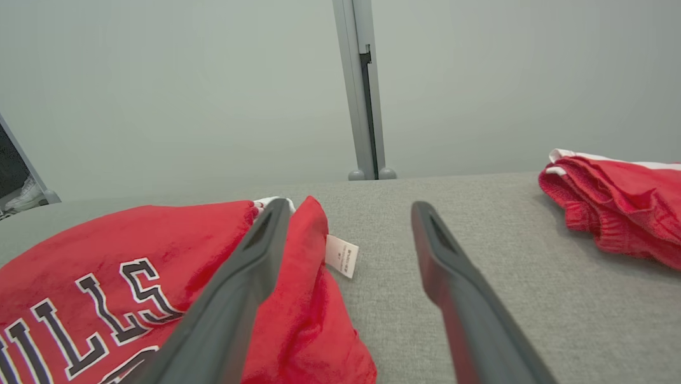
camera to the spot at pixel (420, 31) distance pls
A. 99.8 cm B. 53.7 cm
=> B
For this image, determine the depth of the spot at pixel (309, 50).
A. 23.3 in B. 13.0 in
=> A
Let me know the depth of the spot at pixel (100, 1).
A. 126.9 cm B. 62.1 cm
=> B
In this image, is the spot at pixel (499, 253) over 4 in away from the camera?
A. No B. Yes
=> B
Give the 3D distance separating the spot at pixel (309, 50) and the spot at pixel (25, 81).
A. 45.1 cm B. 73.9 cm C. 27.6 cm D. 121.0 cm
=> B
